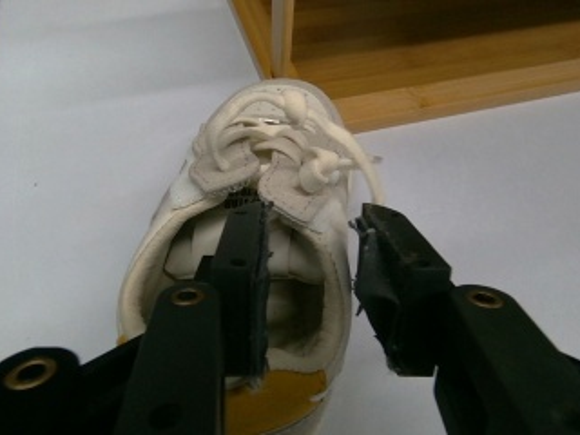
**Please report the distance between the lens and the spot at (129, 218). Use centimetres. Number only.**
18.1

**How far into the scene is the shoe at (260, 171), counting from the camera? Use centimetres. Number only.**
11.5

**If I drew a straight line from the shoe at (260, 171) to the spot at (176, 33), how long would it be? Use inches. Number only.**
8.0

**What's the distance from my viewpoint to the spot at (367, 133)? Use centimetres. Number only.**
22.1

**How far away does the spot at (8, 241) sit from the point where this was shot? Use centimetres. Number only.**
17.1

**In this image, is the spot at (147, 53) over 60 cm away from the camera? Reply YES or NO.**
NO

